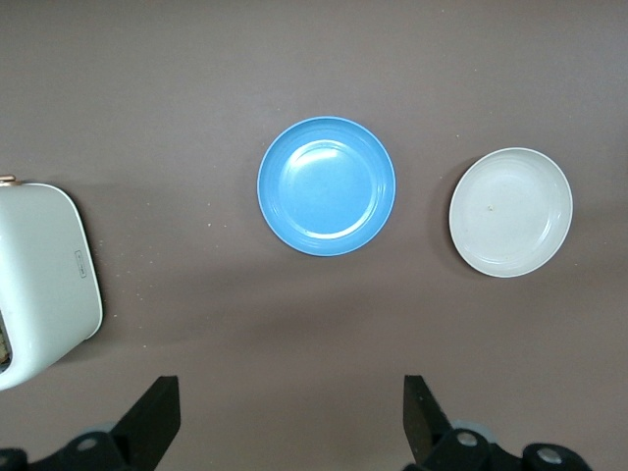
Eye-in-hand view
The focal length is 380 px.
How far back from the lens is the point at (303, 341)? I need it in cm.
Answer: Roughly 60.0 cm.
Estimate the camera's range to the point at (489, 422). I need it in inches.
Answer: The camera is 25.7 in from the point at (489, 422).
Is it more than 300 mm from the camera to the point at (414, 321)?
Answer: yep
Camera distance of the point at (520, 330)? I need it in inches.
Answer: Looks like 24.8 in.
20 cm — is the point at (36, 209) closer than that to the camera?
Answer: nope
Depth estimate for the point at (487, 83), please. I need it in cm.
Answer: It's about 56.4 cm away.
